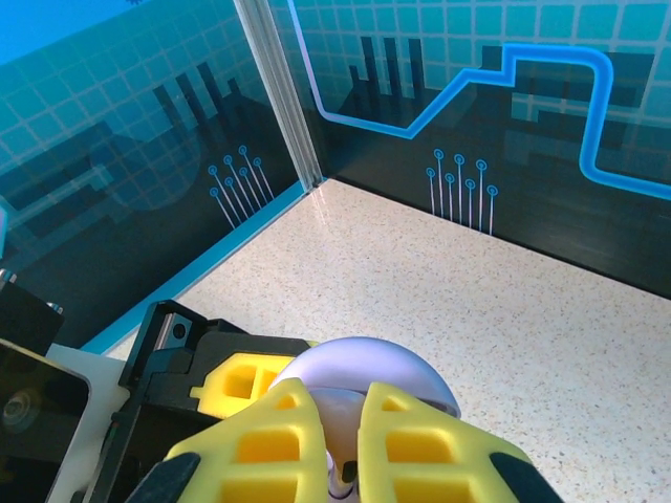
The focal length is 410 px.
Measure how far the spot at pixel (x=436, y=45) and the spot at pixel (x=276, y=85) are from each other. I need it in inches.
14.1
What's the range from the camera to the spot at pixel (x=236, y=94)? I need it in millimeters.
752
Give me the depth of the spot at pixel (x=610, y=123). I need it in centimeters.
43.8
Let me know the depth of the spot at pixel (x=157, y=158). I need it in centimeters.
69.6
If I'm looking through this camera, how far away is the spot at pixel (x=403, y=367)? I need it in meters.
0.096
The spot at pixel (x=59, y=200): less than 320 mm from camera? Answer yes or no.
no
